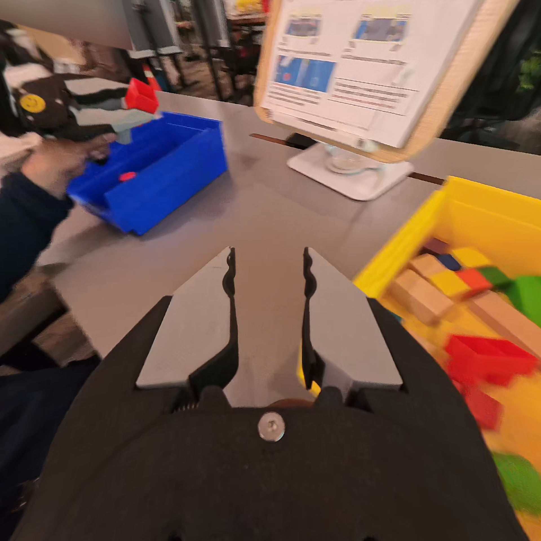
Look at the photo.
<question>Is the surface at [292, 64] farther from the camera than the surface at [499, 225], or is it the other way around?
A: the surface at [499, 225] B: the surface at [292, 64]</question>
<answer>B</answer>
<question>Is the surface at [164, 438] farther from the camera than the surface at [538, 482], or is it the other way around?
A: the surface at [538, 482] B: the surface at [164, 438]</question>
<answer>A</answer>
<question>Is the surface at [167, 144] farther from the camera than the surface at [389, 384], or is it the other way around?
A: the surface at [167, 144] B: the surface at [389, 384]</question>
<answer>A</answer>
<question>If I'm looking through this camera, how far away is the surface at [28, 102]?
A: 169 mm B: 301 mm</question>
<answer>B</answer>
<question>Can you measure the surface at [28, 102] to the surface at [167, 144]?
A: 1023 mm B: 179 mm C: 572 mm D: 320 mm</question>
<answer>D</answer>
